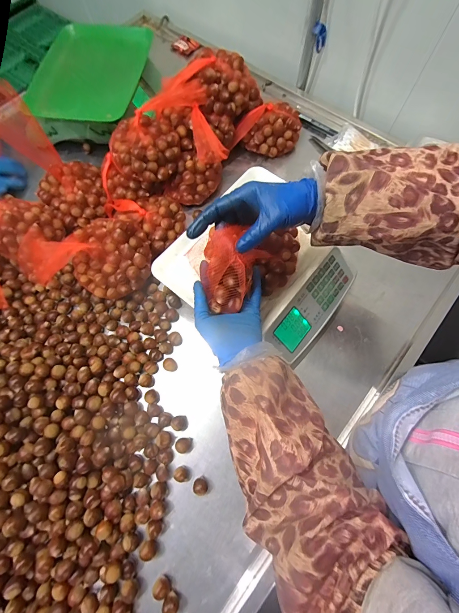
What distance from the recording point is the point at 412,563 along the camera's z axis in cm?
21.5

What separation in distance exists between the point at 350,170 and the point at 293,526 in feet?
1.118

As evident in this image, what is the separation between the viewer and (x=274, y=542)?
24.5 cm

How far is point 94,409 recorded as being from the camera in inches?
17.38

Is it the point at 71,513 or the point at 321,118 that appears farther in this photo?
the point at 321,118

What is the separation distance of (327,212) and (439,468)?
0.241 m

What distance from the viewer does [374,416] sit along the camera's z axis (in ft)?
1.205

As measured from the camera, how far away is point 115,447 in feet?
1.381

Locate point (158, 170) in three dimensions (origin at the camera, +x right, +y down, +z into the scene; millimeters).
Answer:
(-133, -252, 527)

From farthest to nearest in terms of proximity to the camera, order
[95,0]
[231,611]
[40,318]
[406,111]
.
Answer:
[95,0]
[406,111]
[40,318]
[231,611]

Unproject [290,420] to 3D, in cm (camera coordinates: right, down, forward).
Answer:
(6.2, 11.6, 28.8)

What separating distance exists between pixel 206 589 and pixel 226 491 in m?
0.116

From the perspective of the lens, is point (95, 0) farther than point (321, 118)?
Yes

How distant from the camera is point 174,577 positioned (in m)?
0.395

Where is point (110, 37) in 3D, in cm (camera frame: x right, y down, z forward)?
(-26.1, -59.0, 62.1)

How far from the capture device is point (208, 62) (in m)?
0.520

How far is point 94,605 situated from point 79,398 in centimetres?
26.3

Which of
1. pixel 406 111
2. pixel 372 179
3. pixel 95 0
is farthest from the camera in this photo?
pixel 95 0

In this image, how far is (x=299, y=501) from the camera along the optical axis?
0.262 metres

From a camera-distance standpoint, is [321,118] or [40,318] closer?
[40,318]

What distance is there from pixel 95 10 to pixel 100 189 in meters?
0.801

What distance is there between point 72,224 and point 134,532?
1.755 ft

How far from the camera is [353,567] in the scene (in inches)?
8.31
